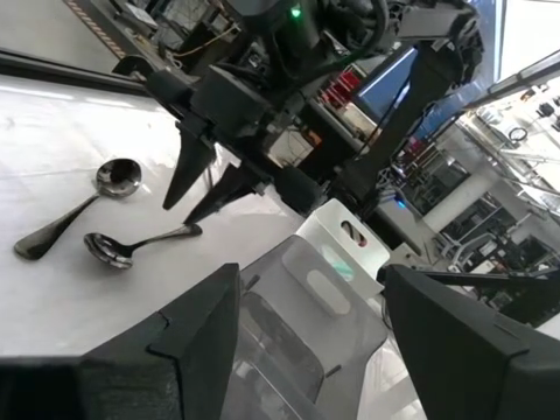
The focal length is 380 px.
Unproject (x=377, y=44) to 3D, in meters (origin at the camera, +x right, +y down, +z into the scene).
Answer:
(0.083, -0.140, 0.320)

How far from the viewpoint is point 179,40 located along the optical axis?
3.970 meters

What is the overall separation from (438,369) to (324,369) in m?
0.346

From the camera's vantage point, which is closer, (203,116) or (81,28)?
(203,116)

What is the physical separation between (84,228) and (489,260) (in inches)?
166.22

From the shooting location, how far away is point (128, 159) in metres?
0.386

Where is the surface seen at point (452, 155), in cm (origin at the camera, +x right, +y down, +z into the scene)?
(185.5, -58.5, 405.9)

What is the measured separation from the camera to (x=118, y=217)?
0.349 metres

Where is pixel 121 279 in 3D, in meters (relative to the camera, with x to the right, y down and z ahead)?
(-0.126, 0.055, 0.300)

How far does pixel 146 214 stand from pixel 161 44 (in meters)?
4.280

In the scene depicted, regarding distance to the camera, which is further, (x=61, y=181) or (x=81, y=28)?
(x=81, y=28)

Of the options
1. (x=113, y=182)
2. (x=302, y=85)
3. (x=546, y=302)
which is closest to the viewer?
(x=302, y=85)

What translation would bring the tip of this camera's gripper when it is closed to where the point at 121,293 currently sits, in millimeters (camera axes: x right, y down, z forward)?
(-132, 44, 181)

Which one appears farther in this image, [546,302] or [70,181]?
[546,302]

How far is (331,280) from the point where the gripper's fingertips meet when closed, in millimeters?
348

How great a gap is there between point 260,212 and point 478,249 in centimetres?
388.1

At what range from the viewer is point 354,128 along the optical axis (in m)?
1.255

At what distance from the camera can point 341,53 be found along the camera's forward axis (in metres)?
0.329

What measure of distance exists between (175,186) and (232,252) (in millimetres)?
133

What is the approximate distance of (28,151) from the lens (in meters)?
0.329

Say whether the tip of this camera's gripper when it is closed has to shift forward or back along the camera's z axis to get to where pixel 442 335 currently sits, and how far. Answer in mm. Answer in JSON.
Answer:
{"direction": "back", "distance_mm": 34}

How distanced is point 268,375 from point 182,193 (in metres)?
0.181

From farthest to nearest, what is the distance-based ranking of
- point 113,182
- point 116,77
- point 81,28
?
point 81,28, point 116,77, point 113,182

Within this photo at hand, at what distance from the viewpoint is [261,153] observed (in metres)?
0.331

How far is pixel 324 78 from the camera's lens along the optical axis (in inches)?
13.48

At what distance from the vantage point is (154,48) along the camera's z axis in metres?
4.176

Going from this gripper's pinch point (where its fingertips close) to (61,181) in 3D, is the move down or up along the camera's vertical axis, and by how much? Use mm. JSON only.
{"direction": "up", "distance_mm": 45}
